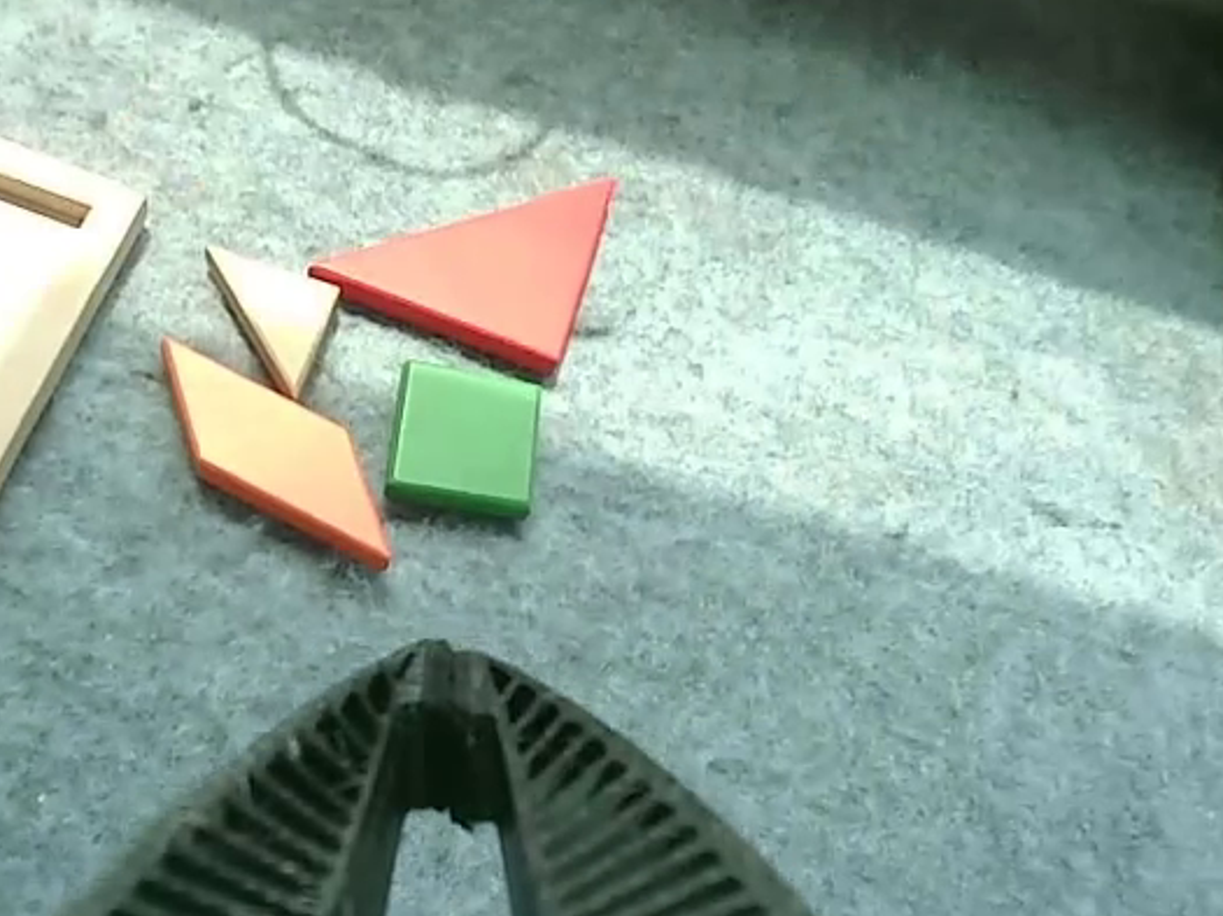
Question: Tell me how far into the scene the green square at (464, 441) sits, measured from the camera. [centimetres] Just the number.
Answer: 25.6

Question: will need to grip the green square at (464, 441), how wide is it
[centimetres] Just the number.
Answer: 3.5

